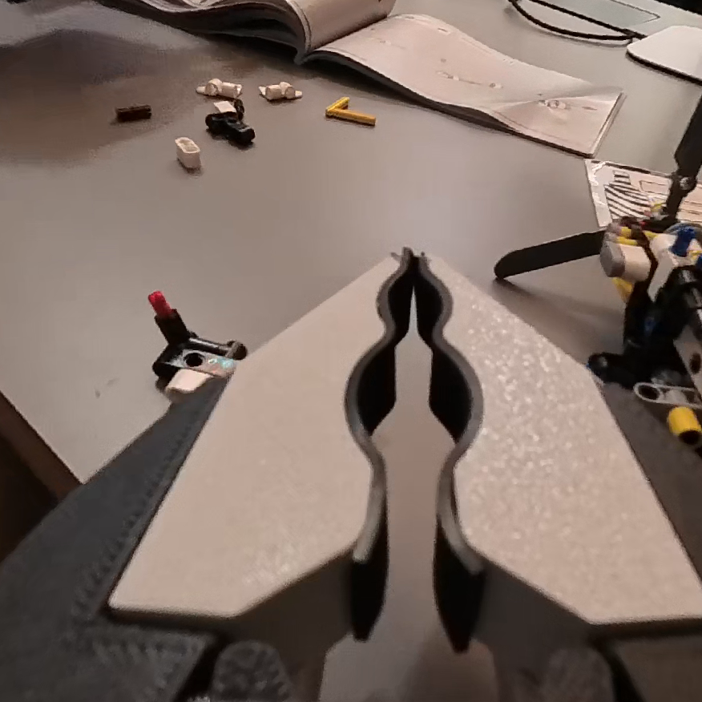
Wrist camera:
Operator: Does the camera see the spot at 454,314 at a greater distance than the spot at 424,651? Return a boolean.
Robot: false
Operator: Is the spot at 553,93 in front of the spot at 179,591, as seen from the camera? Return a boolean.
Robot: false
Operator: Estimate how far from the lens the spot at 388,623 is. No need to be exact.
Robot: 15 centimeters
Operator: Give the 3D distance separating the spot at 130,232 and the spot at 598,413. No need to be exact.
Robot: 21 centimeters
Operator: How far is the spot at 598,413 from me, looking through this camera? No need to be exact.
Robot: 9 centimeters
